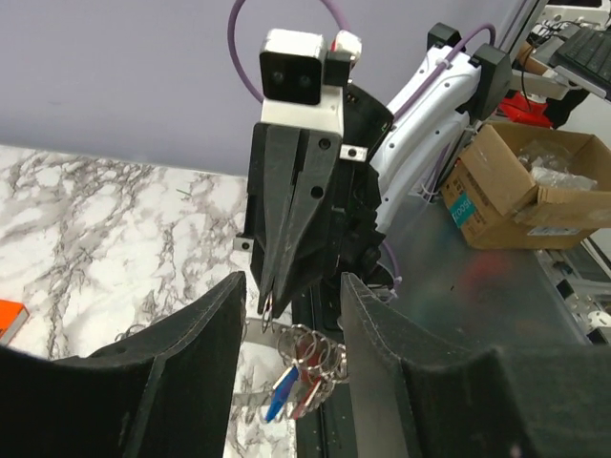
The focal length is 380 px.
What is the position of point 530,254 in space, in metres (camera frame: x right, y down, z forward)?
(0.486, 0.045, 0.810)

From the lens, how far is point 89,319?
0.495 metres

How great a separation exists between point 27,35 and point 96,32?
0.112 meters

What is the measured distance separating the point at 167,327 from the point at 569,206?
0.765 m

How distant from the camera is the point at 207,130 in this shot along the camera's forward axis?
74.5 cm

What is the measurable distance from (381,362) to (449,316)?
627 millimetres

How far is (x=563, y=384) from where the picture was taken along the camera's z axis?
0.102 feet

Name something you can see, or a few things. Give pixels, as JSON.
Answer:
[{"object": "keys", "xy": [290, 381]}]

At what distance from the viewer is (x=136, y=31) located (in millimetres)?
610

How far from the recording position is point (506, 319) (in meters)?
0.660

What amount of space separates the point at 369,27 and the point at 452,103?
0.971ft

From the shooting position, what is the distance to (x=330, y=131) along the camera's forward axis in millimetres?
260

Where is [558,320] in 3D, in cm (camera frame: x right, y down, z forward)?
(46.7, 16.1, 68.9)

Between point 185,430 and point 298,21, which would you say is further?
point 298,21

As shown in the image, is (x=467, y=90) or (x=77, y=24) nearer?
(x=467, y=90)

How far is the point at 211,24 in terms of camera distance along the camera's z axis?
0.610 m

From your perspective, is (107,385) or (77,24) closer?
(107,385)

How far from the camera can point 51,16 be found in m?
0.588
